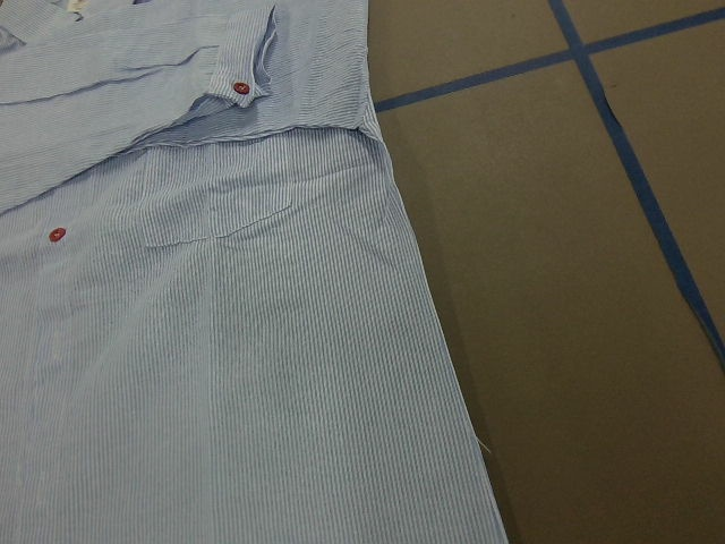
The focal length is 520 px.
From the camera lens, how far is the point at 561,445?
282mm

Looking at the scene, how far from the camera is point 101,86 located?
45.5 centimetres

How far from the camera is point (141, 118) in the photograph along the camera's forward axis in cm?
42.7

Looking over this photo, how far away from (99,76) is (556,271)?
1.354 ft

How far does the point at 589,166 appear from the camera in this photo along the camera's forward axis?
343 mm

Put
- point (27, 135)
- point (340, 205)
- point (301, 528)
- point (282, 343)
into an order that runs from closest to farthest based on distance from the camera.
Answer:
point (301, 528)
point (282, 343)
point (340, 205)
point (27, 135)

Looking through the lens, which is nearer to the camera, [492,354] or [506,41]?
[492,354]

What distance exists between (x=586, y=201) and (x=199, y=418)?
0.278m

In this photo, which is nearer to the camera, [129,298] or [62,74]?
[129,298]

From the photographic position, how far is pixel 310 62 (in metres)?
0.418

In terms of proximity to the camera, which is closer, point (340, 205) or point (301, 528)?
point (301, 528)

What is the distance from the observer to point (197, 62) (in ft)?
1.431

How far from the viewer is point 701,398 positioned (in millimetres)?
278

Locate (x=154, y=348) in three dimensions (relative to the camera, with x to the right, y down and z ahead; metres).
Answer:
(-0.139, 0.052, 0.348)

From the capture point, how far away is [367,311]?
33.1 cm

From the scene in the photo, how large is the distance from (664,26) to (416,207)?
225 millimetres

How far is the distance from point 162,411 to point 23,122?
0.996 feet

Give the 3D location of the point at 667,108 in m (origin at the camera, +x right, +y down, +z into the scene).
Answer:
(0.203, -0.108, 0.349)

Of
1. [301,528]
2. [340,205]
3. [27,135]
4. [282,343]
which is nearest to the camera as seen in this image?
[301,528]

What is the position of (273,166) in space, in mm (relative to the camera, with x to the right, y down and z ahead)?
(-67, -77, 386)

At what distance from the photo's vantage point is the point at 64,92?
460 millimetres

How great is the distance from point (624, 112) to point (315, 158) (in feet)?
0.708

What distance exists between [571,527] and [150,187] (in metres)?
0.358
